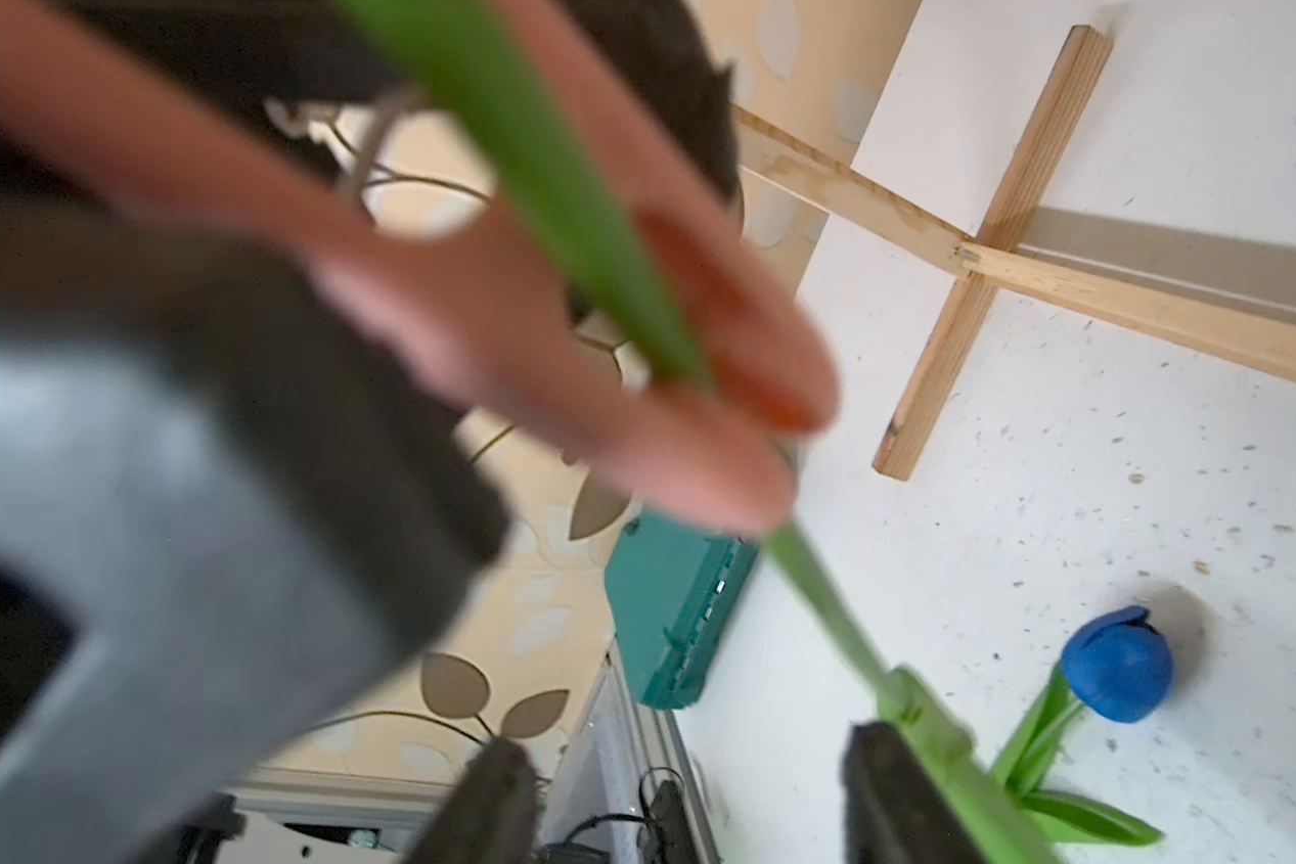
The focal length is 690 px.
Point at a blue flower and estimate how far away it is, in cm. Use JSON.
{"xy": [1115, 667], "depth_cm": 27.3}
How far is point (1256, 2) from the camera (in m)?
0.325
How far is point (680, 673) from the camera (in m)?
0.588
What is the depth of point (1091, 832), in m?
0.285
